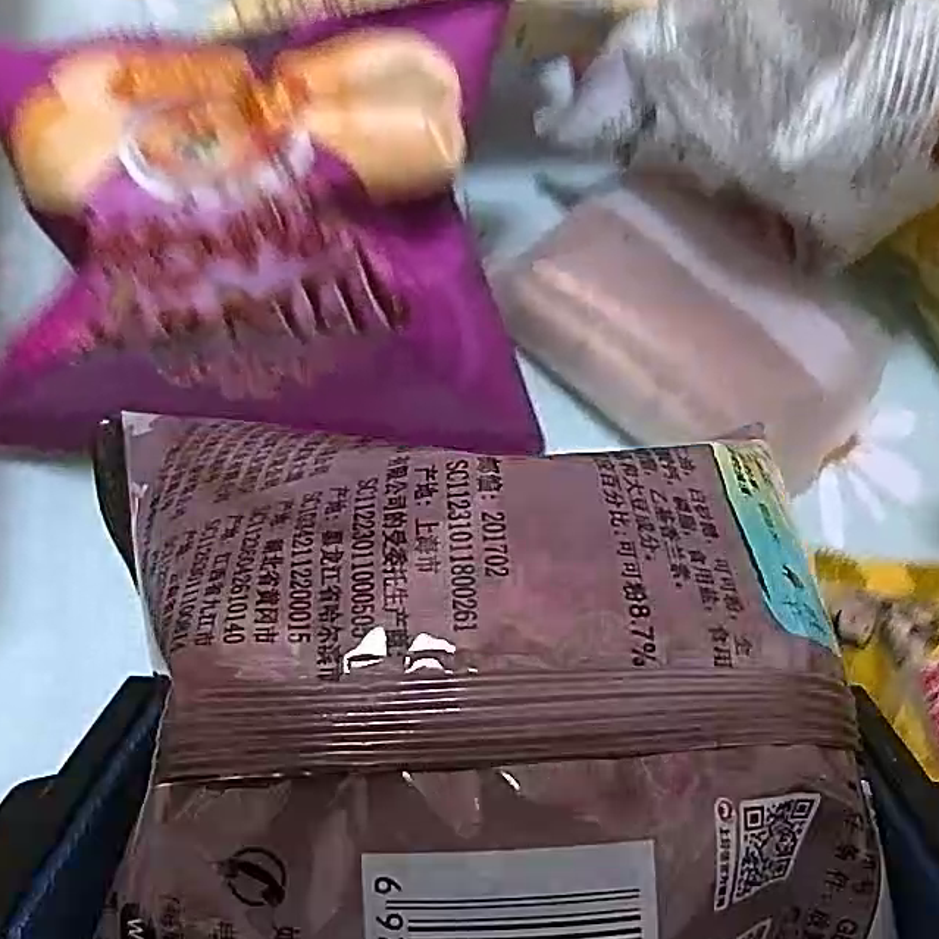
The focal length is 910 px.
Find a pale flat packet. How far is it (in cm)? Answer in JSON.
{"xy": [695, 318], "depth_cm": 22.3}
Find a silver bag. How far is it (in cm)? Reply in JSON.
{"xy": [813, 53], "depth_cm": 17.8}
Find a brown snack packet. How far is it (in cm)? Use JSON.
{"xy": [490, 729], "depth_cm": 8.4}
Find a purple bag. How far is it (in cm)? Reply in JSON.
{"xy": [240, 215], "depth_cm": 17.6}
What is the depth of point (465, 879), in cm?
7.8
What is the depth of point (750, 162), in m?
0.207
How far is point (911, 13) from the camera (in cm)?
16.7
